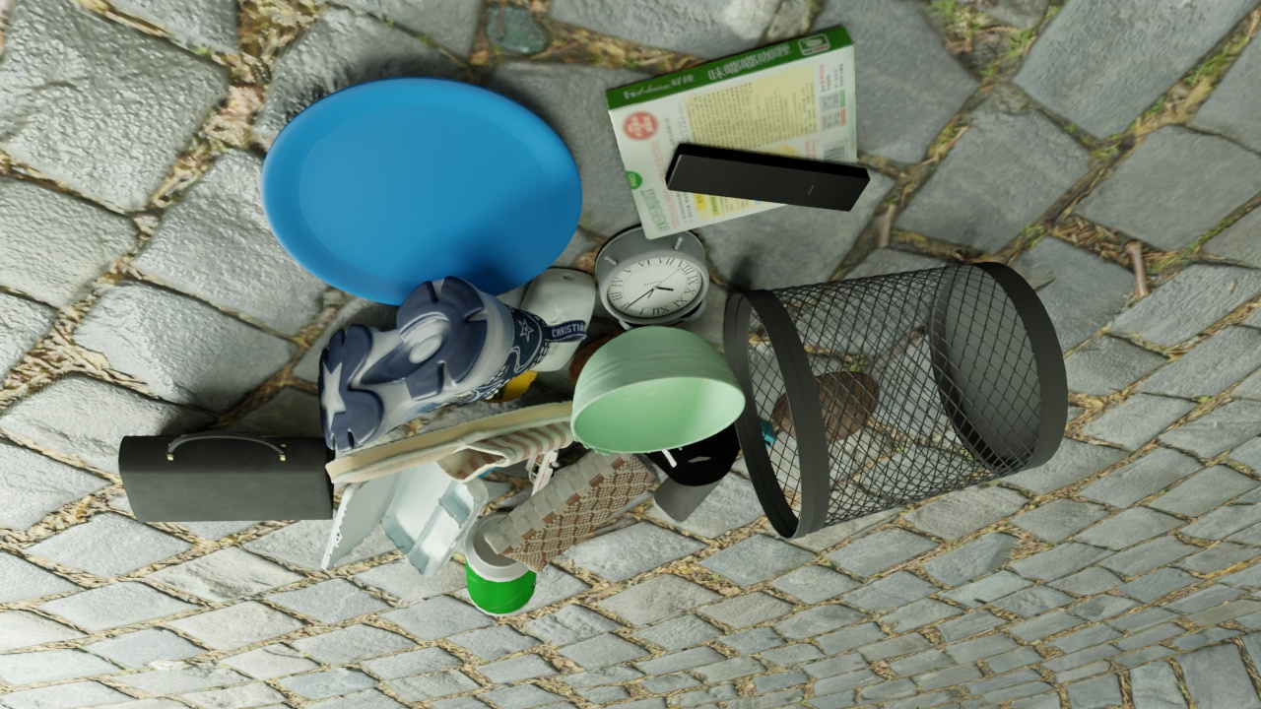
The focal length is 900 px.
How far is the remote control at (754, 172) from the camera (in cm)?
65.9
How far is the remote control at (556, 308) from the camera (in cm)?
79.0
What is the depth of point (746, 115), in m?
0.642
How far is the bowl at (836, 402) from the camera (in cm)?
98.7
